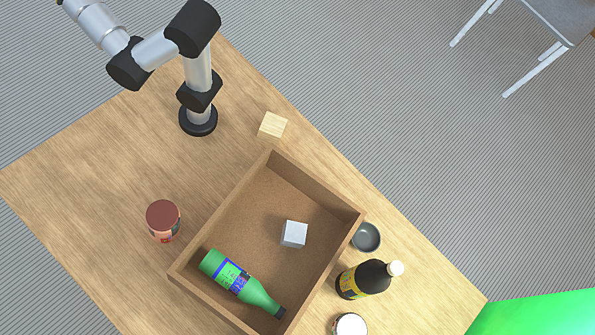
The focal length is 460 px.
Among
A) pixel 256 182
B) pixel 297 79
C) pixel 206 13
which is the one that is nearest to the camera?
pixel 206 13

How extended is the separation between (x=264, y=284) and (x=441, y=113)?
4.780 feet

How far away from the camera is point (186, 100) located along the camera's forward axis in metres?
1.09

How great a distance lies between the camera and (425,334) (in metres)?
1.19

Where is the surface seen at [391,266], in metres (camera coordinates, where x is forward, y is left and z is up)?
(0.915, -0.189, -0.198)

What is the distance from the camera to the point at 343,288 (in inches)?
44.12

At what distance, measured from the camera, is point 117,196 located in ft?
3.74

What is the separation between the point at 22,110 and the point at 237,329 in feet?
4.38

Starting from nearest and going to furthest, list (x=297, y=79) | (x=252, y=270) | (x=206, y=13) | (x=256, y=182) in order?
(x=206, y=13) → (x=252, y=270) → (x=256, y=182) → (x=297, y=79)

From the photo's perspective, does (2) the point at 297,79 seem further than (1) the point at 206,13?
Yes

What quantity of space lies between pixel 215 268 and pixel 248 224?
15.8cm

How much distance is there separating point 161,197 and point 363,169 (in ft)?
3.53

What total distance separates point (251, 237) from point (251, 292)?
155 mm

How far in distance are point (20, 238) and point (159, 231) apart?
3.027ft

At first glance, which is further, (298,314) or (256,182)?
(256,182)

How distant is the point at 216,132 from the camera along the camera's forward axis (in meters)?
1.26

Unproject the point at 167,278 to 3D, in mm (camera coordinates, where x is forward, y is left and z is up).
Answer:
(1075, 306, -261)

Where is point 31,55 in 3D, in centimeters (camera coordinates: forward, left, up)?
(187.4, 109.3, 46.0)

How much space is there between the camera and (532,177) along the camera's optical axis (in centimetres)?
221.7

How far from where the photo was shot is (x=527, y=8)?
197.8 cm

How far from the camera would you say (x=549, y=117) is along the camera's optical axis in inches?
93.64

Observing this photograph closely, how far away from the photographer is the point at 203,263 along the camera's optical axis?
3.520 feet

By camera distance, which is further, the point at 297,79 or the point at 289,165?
the point at 297,79
